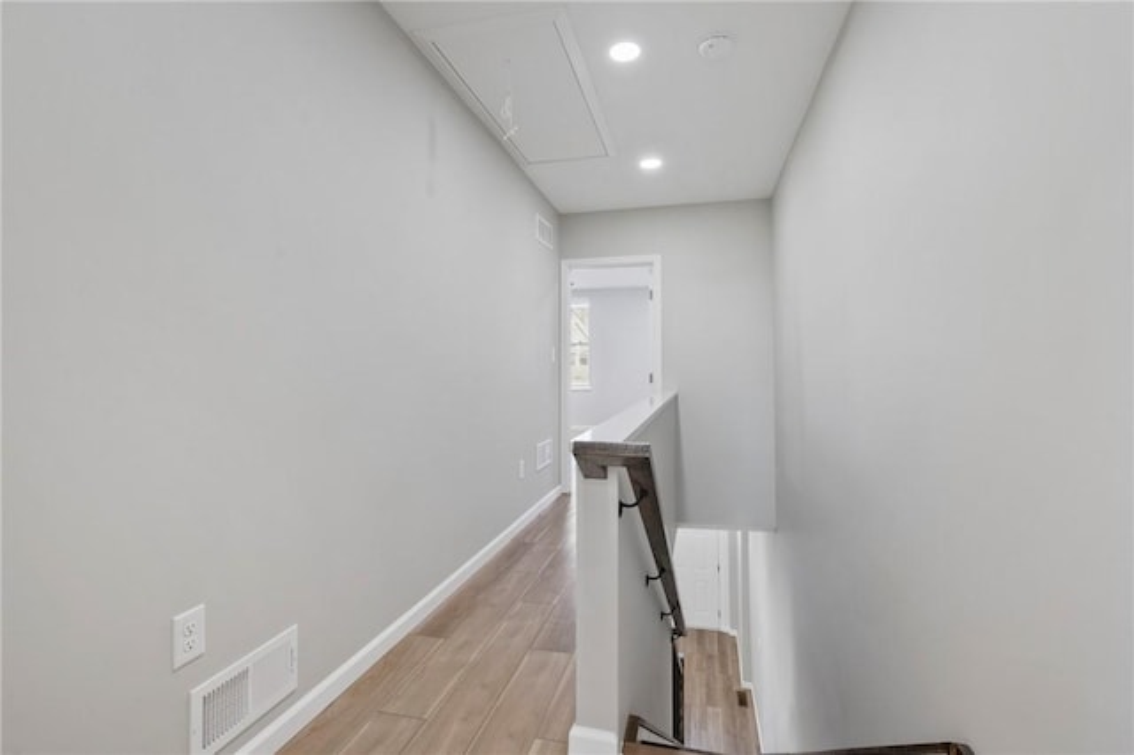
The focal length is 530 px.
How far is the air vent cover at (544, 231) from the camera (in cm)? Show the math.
Endpoints: (538, 213), (551, 249)
Actual span ≈ 31.8 cm
Span in pixels = √((551 - 538)² + (249 - 213)²) = 38 px
Depth = focal length × actual span / span in pixels = 530 × 31.8 / 38 = 443.5 cm
